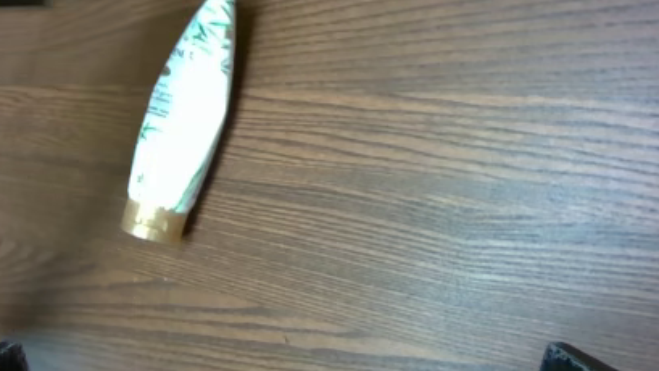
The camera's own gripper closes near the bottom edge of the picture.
Compute the lateral displacement of the tube from the center of the fingertips. [cm] Left 7.6 centimetres
If the gripper moves 52 centimetres in the direction it points, is it still short of the tube, or not? No
